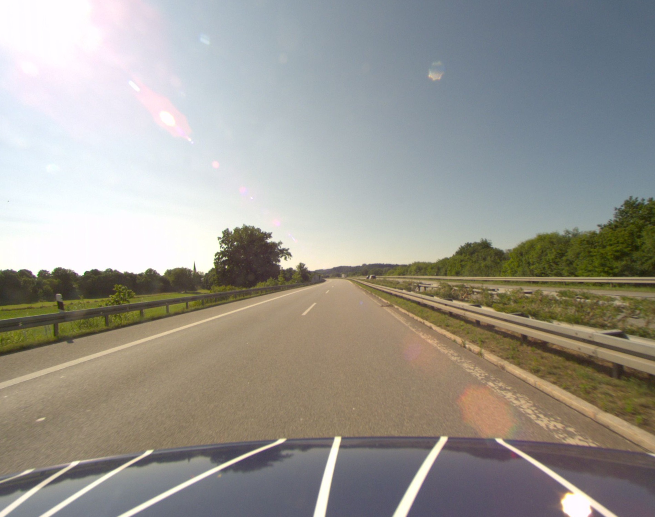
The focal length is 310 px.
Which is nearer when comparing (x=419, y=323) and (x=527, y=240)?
(x=419, y=323)

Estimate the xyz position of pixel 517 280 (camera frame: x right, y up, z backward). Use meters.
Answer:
(17.57, -2.06, -28.29)

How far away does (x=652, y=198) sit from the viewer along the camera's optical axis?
3298 centimetres

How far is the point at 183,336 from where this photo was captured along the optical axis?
9.54 meters

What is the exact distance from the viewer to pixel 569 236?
91.9ft

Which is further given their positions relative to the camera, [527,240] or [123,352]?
[527,240]

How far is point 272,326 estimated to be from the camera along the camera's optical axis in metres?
10.8

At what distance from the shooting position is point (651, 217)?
1186 inches

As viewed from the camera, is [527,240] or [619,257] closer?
[619,257]

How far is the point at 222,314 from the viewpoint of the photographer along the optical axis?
14857 mm

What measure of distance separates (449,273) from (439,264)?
392 inches

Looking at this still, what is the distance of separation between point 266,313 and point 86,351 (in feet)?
26.0

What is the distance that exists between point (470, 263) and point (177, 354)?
45.3 m

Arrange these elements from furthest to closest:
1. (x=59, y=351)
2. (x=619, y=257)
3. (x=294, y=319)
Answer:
1. (x=619, y=257)
2. (x=294, y=319)
3. (x=59, y=351)

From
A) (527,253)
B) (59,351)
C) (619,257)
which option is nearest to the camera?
(59,351)

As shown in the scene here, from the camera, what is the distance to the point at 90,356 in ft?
23.9

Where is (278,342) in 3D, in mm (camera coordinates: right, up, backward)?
(-1283, -2218, -8154)

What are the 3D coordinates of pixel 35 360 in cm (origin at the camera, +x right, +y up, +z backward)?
(-644, -228, -702)

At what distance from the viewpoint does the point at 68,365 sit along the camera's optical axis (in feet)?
21.4

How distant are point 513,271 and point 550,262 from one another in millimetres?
6026

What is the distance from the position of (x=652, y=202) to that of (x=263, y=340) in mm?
42435

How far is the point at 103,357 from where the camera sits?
7154mm

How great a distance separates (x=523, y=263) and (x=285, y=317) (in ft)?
94.9
